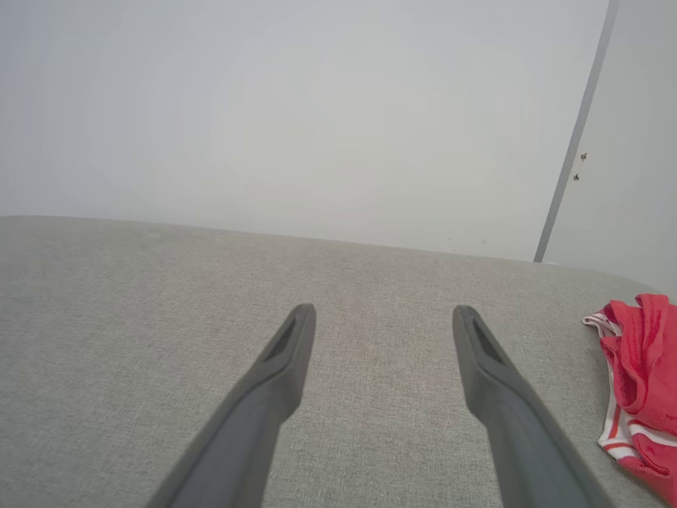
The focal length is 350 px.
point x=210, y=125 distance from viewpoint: 64.8 cm.
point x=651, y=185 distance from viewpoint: 57.8 cm.
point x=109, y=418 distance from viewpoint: 24.1 cm.
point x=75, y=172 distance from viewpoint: 74.4 cm.
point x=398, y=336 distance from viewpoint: 29.4 cm.
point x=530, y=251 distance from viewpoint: 62.3 cm.
